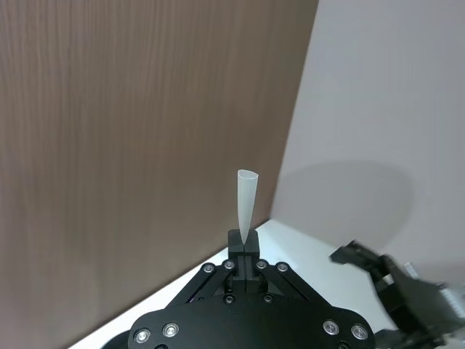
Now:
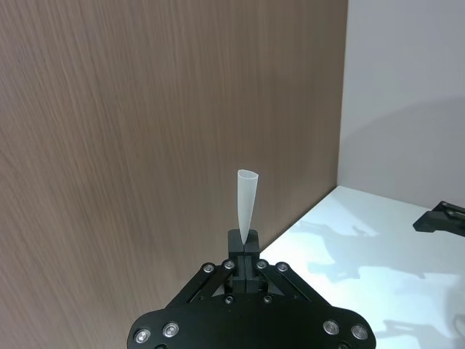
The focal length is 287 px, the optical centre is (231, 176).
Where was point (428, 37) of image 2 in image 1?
[360, 107]
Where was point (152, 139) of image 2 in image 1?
[109, 140]
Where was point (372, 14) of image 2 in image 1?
[322, 76]
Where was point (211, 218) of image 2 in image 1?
[150, 228]
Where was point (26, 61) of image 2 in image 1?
[0, 34]
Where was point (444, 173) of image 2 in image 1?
[358, 221]
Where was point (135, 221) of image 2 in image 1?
[73, 217]
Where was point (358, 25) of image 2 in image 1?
[310, 82]
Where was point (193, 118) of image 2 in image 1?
[153, 128]
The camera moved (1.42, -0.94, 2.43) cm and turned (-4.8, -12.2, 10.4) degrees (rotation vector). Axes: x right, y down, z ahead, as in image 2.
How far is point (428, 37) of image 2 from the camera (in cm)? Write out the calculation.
In image 1: (360, 107)
Lens distortion: small
Without the rotation = (360, 107) rotated by (4.8, 12.2, -10.4) degrees = (427, 38)
Disparity in x = 427 - 428 = -1 px, too small to triangulate
Estimated depth: about 53.6 cm
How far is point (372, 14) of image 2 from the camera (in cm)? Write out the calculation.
In image 1: (322, 76)
Lens distortion: small
Without the rotation = (322, 76) rotated by (4.8, 12.2, -10.4) degrees = (375, 14)
Disparity in x = 375 - 372 = 3 px, too small to triangulate
Estimated depth: about 57.7 cm
